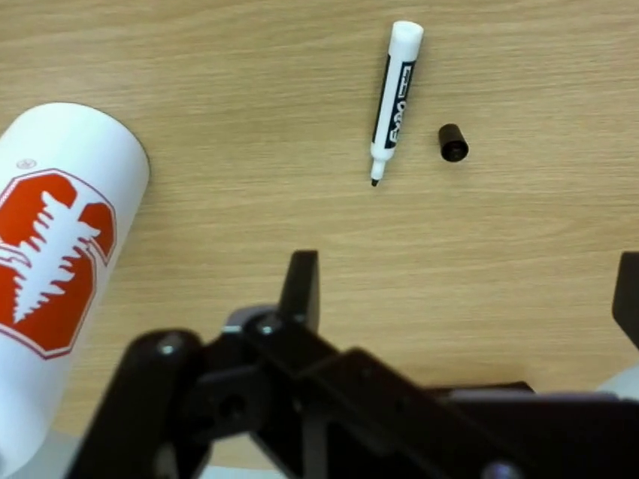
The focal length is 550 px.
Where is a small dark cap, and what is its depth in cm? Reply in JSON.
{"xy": [452, 142], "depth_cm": 36.4}
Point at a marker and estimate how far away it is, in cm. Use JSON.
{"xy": [395, 96], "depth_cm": 34.4}
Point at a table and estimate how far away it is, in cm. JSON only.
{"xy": [628, 89], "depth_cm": 37.2}
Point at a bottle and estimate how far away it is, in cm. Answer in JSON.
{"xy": [16, 277], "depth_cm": 24.3}
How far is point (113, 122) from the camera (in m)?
0.357
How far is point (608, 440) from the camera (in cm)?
8.6
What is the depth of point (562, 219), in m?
0.444
